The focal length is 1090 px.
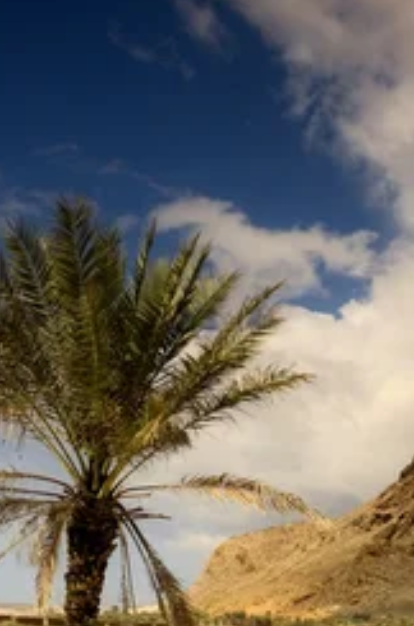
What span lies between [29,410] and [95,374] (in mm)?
1344

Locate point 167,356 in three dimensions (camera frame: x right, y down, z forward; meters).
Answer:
(-0.48, 0.53, 13.34)

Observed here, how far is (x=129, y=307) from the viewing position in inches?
523

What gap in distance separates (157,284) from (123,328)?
665mm

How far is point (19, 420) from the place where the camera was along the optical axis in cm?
1345

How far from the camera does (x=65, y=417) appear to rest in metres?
13.1

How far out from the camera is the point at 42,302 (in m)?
13.5

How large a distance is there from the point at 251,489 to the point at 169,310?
2343 millimetres

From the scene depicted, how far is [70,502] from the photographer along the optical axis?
42.2ft

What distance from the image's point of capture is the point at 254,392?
43.5ft

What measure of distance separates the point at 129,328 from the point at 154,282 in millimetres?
631

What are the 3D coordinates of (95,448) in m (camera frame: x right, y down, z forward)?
(-1.28, 1.57, 12.79)

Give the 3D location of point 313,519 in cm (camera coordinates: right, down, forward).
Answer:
(120, 234, 1246)

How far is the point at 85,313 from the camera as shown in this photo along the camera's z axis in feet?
40.7

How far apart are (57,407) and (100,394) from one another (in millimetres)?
873

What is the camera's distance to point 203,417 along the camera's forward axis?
13.4m

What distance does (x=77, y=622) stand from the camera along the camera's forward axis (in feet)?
42.7

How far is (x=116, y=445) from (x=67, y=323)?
1533 millimetres
